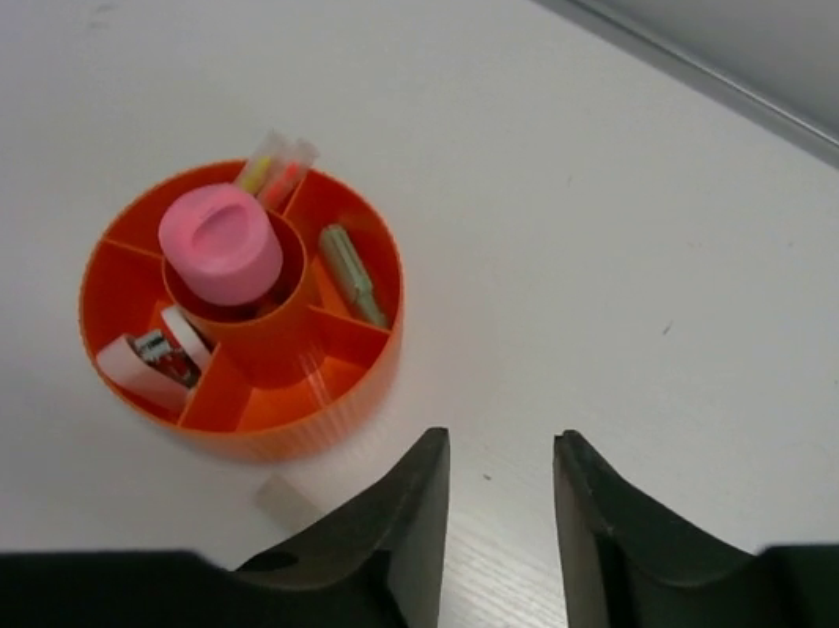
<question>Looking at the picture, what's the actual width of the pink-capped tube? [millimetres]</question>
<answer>42 millimeters</answer>
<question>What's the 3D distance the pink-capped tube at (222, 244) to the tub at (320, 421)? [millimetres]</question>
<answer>91 millimeters</answer>
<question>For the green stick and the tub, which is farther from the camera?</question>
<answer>The green stick</answer>
